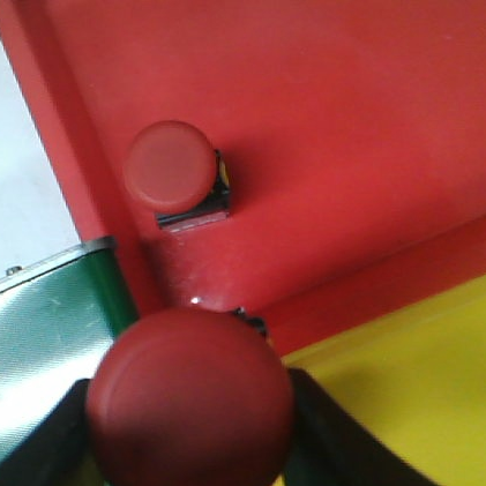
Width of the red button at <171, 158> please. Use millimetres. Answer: roughly 35 millimetres
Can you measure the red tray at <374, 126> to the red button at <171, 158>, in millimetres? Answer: Roughly 116 millimetres in a straight line.
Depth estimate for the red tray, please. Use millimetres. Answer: It's 277 millimetres away.
